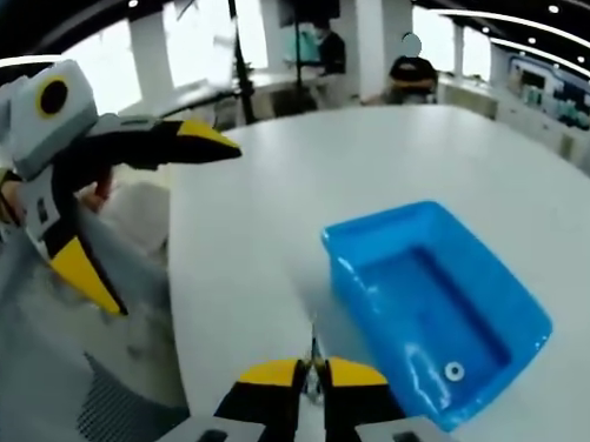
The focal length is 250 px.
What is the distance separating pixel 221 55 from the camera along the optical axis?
2.303 feet

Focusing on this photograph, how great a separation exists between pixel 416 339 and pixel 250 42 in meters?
4.332

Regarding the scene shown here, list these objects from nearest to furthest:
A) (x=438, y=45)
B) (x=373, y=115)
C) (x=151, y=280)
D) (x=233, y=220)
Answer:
1. (x=151, y=280)
2. (x=233, y=220)
3. (x=373, y=115)
4. (x=438, y=45)

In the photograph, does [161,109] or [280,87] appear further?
[280,87]

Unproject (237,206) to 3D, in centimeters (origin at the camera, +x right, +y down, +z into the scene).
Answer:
(-8.1, -2.1, 34.3)

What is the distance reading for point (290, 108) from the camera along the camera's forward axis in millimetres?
2372

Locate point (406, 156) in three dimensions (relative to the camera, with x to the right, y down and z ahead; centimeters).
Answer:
(21.1, -12.5, 43.0)

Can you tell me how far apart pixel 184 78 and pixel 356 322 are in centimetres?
423.8

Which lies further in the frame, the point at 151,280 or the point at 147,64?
the point at 147,64

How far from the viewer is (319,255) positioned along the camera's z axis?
25.1cm

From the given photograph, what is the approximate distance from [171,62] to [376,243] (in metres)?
4.253

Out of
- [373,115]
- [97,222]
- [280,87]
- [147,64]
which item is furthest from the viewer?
[147,64]

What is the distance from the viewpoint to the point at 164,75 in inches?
120.00

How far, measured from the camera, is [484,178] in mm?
356

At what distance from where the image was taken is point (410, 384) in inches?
4.18

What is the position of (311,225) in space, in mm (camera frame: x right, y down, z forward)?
(19, 5, 292)

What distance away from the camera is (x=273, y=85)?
6.306ft

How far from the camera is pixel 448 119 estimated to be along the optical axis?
27.22 inches

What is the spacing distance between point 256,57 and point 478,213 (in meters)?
4.192

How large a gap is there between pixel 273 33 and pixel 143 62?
213.4 centimetres

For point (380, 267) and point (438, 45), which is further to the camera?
point (438, 45)

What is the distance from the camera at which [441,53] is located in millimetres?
3564

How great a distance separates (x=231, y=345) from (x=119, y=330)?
0.369 ft
